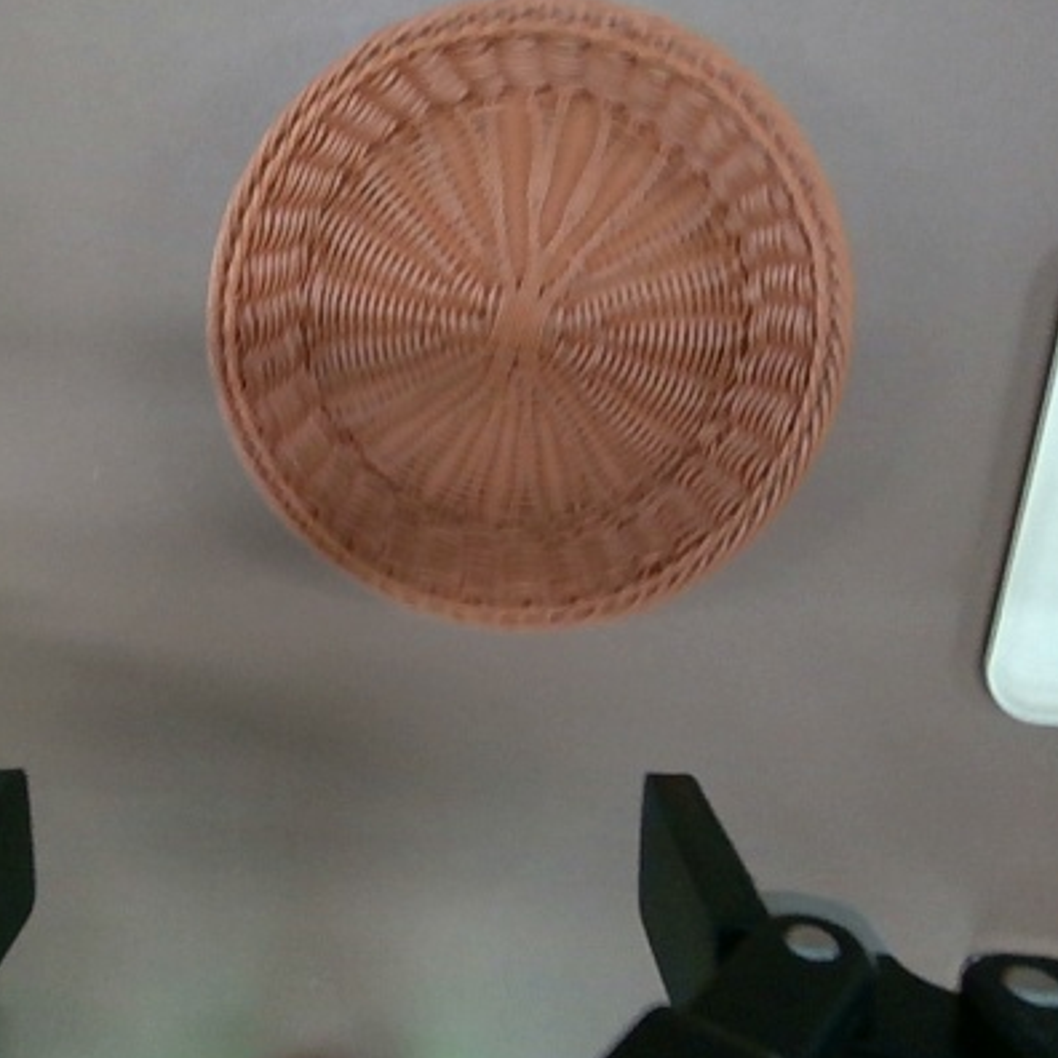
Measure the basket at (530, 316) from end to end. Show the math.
Real size ≈ 29.0 cm
Edge pixels: (376, 588), (685, 32)
Apparent size = √((685 − 376)² + (588 − 32)²) = 636 px
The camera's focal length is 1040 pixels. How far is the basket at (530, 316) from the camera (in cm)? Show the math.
Distance from the camera = focal length × real size ÷ apparent size = 1040 × 29.0 ÷ 636 = 47.4 cm
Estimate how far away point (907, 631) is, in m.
0.563
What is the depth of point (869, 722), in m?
0.580
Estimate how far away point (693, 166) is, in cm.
48.3
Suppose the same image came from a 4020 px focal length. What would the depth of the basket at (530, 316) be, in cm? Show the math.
Distance from the camera = focal length × real size ÷ apparent size = 4020 × 29.0 ÷ 636 = 183.3 cm
